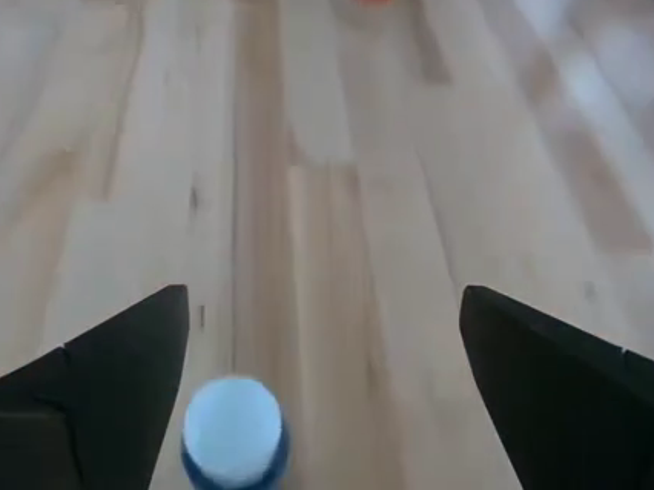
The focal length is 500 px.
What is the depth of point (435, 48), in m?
0.406
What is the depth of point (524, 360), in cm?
8.3
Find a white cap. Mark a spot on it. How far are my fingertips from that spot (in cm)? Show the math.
Where the fingertips would meet: at (336, 305), depth ≈ 11.0 cm
White cap: at (234, 423), depth ≈ 13.5 cm
Forward = object depth - fingertip depth = 13.5 - 11.0 = 2.5 cm
Right of the fingertips ≈ -2.5 cm
Down from the fingertips ≈ 3.7 cm
Total distance = √(forward² + right² + down²) = √(2.5² + (-2.5)² + 3.7²) = 5.1 cm
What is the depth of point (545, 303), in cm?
27.2
